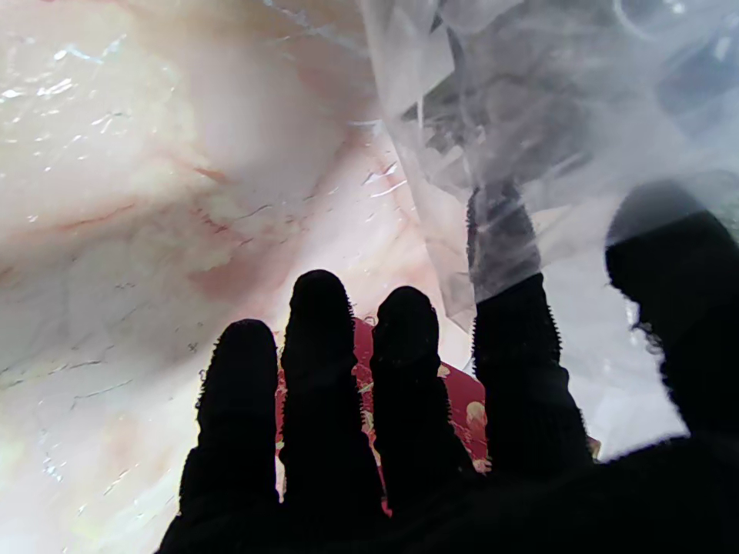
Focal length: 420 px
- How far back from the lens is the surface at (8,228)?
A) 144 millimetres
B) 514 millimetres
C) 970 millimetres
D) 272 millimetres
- A) 144 millimetres
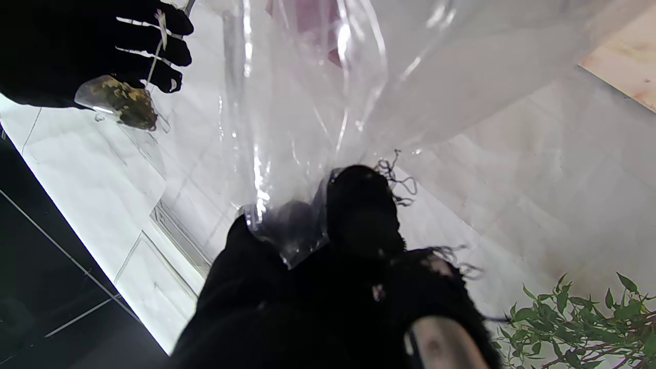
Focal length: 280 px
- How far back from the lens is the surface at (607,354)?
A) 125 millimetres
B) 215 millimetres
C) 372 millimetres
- C) 372 millimetres
